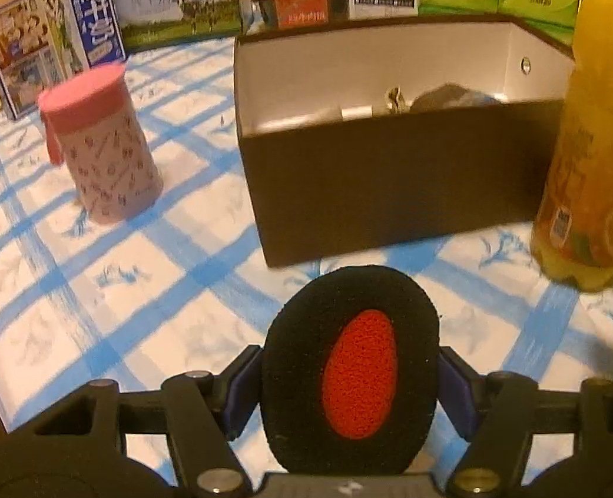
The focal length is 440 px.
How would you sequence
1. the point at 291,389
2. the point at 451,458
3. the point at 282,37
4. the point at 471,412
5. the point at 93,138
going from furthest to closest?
the point at 282,37 > the point at 93,138 > the point at 451,458 > the point at 291,389 > the point at 471,412

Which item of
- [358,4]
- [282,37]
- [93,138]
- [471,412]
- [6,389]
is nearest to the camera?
[471,412]

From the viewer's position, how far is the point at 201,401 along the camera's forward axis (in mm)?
90

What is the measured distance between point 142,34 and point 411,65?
0.638m

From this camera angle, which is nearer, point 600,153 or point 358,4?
point 600,153

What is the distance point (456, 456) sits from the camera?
21.9 cm

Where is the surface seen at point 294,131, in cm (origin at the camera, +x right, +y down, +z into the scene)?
(-0.8, -7.2, 26.4)

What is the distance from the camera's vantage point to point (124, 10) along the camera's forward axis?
0.785 meters

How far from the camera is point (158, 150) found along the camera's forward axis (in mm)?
503

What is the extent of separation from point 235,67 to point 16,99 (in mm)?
588

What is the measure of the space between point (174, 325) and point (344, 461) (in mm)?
218

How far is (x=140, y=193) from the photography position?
413 mm

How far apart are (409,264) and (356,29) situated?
286 millimetres

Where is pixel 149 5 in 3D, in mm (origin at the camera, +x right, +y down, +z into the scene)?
(-341, -507, 780)

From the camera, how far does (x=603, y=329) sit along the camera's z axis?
0.264 meters

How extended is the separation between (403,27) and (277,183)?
0.298 m

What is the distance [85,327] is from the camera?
1.047ft

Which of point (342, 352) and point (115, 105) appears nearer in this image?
point (342, 352)

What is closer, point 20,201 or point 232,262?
point 232,262

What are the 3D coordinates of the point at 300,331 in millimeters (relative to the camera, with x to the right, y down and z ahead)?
(-2, 29, 152)

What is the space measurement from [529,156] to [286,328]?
248 millimetres

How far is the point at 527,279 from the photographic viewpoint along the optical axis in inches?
12.18

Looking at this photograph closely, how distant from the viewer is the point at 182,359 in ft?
0.959
